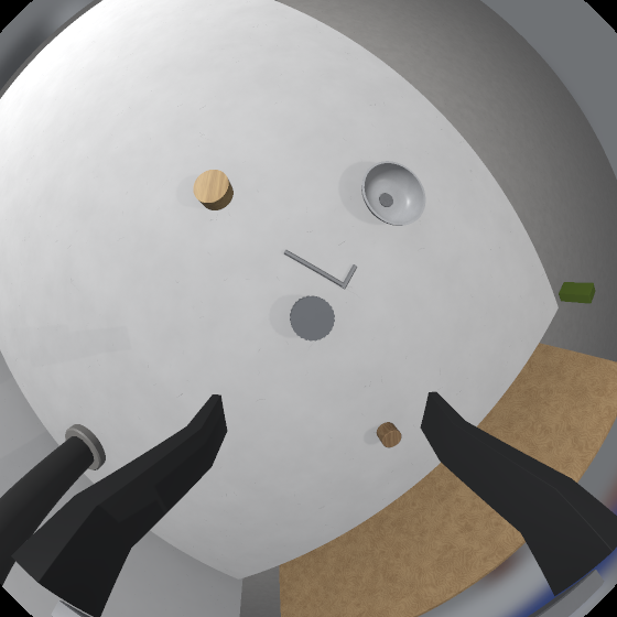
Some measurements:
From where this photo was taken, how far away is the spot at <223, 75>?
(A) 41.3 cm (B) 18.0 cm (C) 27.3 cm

C

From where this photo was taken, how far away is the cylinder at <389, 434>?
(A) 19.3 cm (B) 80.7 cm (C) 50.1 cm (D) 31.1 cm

D

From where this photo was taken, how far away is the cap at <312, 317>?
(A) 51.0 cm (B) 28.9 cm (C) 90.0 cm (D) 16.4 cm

B

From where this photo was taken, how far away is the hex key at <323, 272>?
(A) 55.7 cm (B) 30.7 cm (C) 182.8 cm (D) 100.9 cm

B

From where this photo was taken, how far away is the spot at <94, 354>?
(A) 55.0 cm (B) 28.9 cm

B

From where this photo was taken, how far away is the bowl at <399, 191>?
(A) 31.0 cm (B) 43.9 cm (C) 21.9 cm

A

